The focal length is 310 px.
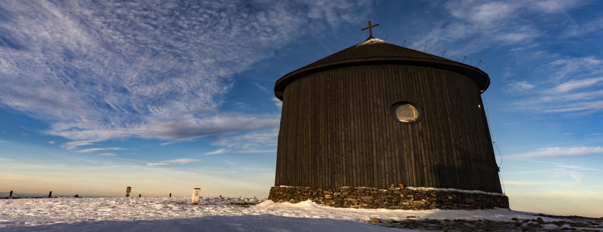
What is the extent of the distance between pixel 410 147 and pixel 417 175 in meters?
1.08

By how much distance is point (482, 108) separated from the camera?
1523cm

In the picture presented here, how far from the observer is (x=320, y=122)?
1365 cm

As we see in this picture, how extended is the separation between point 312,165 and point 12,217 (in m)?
9.36

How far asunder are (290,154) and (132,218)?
8485 millimetres

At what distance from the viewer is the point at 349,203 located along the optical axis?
11.9 metres

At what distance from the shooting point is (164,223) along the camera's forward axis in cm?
549

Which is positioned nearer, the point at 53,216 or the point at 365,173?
the point at 53,216

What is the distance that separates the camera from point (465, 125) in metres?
13.3

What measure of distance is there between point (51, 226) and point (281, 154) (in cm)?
1044

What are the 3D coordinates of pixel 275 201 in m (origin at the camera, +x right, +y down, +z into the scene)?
(-1.18, 3.88, 14.16)

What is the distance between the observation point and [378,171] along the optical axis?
12.1m

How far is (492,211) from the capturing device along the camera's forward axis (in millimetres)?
11984

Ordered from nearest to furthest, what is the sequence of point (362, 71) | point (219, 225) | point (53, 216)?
point (219, 225) < point (53, 216) < point (362, 71)

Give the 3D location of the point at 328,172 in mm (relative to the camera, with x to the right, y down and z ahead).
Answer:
(1103, 2306, 12742)

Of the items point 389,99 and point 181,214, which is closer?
point 181,214

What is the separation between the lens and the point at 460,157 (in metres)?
12.6

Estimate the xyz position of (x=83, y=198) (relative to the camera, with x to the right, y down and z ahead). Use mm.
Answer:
(-10160, 3845, 14570)

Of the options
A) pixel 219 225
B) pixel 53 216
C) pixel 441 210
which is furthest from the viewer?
pixel 441 210

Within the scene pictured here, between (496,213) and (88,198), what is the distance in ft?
57.2

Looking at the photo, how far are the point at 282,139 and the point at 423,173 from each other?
6.72 m

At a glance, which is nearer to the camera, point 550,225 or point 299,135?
point 550,225

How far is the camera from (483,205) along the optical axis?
12.3 metres
